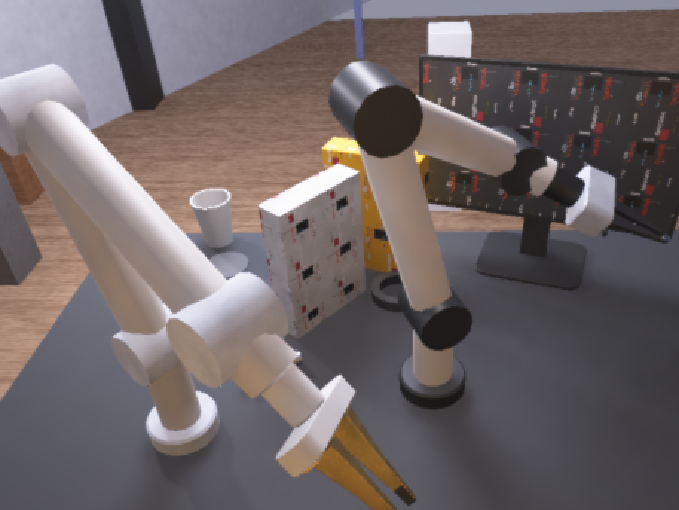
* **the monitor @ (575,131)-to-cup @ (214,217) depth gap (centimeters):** 26
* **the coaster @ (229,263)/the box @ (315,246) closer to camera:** box
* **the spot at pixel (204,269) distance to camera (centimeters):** 65
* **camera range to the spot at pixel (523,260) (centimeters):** 132
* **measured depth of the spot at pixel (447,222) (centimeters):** 262
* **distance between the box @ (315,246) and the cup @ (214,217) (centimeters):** 38
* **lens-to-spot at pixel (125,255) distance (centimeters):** 68
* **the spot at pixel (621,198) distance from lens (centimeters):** 117
